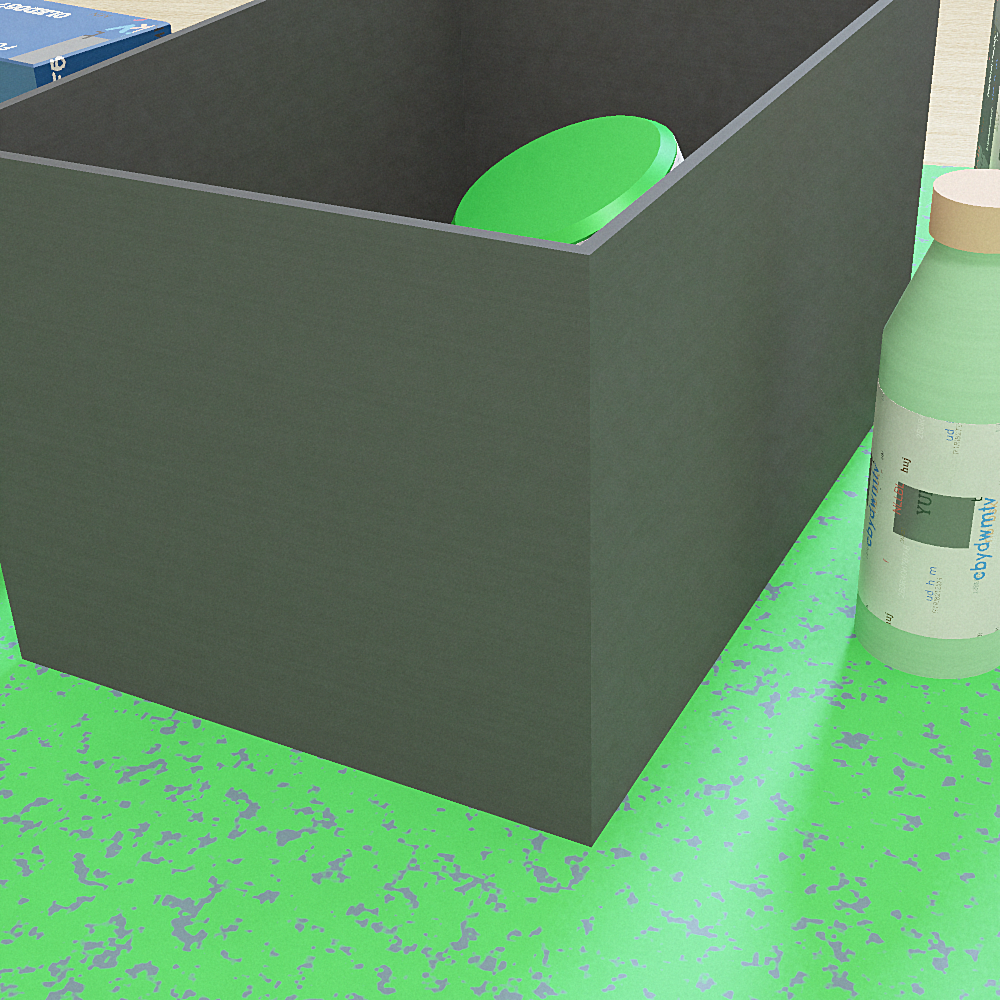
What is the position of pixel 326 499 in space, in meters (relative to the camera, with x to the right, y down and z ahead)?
(-0.045, 0.000, 0.420)

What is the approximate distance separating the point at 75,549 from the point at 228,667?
2.28 inches

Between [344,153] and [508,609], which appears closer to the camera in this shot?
[508,609]

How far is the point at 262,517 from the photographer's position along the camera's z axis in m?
0.434

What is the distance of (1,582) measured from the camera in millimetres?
556

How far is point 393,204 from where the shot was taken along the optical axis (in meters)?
0.655

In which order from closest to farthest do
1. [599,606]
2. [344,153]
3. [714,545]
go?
[599,606], [714,545], [344,153]

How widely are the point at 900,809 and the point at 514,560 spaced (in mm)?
135

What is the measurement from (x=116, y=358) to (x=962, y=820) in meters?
0.260

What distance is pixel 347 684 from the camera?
45.0cm

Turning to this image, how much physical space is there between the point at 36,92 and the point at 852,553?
301mm

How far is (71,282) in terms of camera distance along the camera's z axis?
1.398 feet

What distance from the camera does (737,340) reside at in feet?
1.490

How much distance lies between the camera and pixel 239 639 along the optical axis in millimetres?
463

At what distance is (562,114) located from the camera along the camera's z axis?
67.0 centimetres

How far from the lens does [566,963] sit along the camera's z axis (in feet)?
1.313

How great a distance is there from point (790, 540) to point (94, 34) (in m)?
0.291

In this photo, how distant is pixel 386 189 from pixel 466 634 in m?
0.281

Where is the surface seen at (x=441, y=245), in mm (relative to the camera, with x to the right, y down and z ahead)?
(-13, -57, 365)

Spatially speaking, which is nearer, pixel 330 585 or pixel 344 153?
pixel 330 585

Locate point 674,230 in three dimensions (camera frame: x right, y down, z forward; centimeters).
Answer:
(4.2, -6.5, 39.1)

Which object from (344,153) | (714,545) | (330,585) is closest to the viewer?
(330,585)
